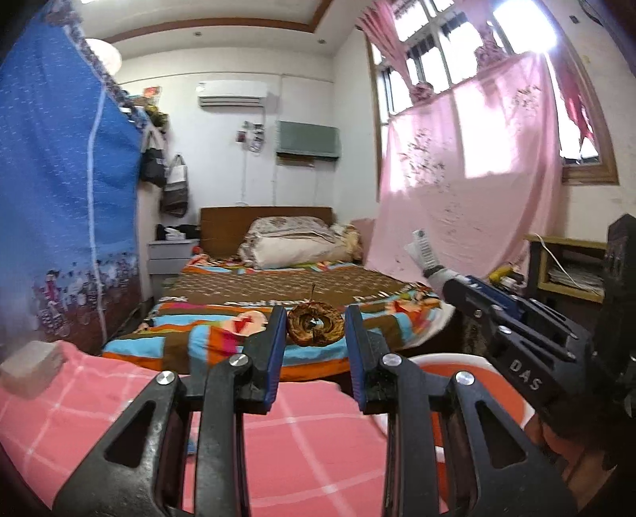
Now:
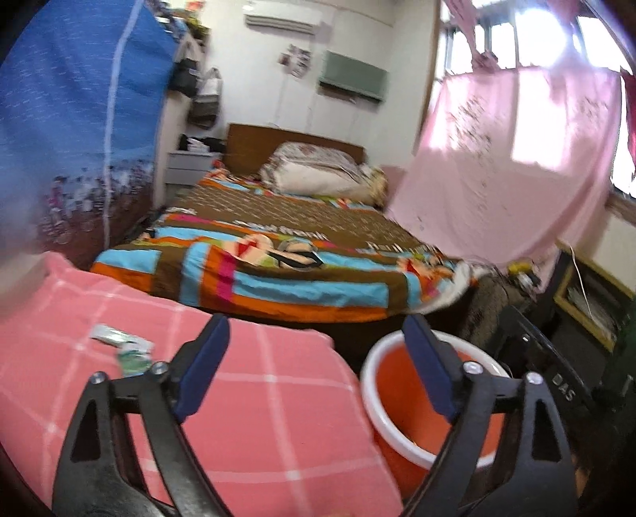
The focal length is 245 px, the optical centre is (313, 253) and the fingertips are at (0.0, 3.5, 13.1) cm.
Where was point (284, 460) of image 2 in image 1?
[319, 479]
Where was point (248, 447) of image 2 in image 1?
[285, 474]
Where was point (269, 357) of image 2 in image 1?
[286, 405]
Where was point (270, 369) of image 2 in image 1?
[289, 413]
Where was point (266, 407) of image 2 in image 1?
[293, 441]
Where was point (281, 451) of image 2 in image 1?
[314, 472]
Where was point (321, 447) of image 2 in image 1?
[347, 463]
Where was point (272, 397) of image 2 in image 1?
[296, 433]
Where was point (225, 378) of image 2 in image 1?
[252, 426]
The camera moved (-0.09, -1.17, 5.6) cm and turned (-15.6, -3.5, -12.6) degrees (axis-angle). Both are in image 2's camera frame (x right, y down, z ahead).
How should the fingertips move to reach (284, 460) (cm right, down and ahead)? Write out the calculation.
In image 1: (319, 479)
Lens distortion: too large to triangulate
Depth by eye ≈ 13.7 cm
Right of the camera ≈ -2.2 cm
Down from the camera ≈ 15.9 cm
From the fingertips = (right, down, depth) - fingertips = (-2.2, 15.9, 13.7) - (0.0, 3.5, 13.1) = (-2.2, 12.4, 0.6) cm
Is that point where the fingertips would close? no
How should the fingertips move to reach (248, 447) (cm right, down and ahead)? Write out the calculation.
In image 1: (285, 474)
Lens distortion: too large to triangulate
Depth by eye ≈ 14.1 cm
Right of the camera ≈ -5.1 cm
Down from the camera ≈ 15.0 cm
From the fingertips = (right, down, depth) - fingertips = (-5.1, 15.0, 14.1) - (0.0, 3.5, 13.1) = (-5.1, 11.5, 1.0) cm
Is that point where the fingertips would close? no
